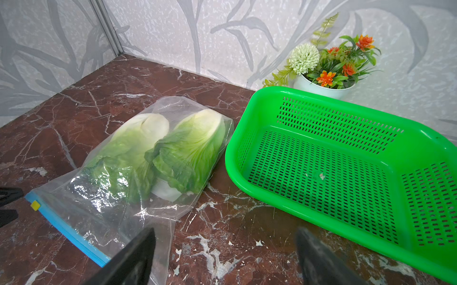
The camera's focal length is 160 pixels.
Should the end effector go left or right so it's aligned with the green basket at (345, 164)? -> right
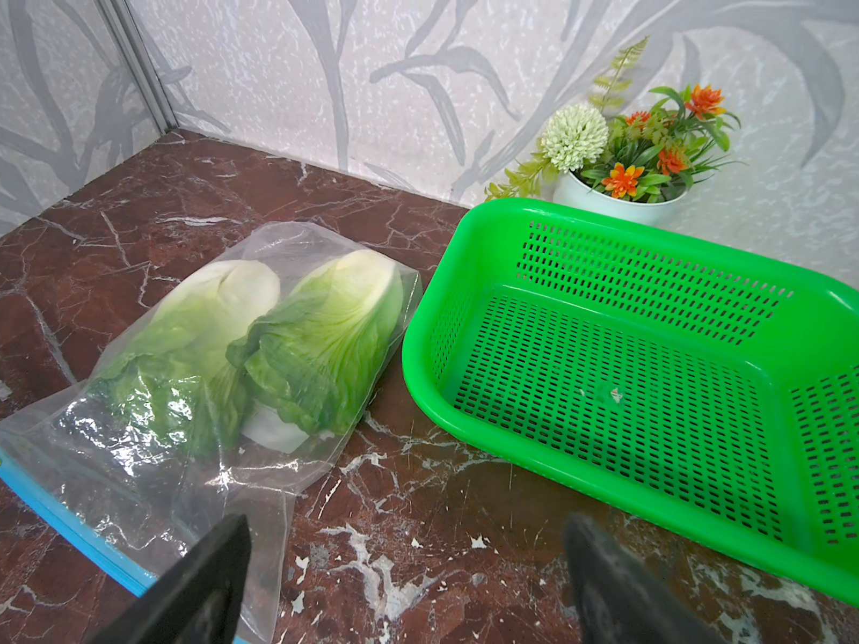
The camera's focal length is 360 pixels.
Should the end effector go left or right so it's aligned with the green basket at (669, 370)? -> right
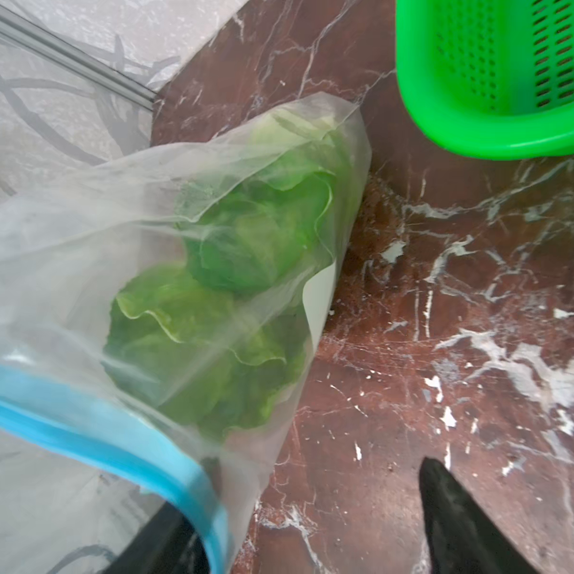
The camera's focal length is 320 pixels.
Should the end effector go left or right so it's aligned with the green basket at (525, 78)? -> right
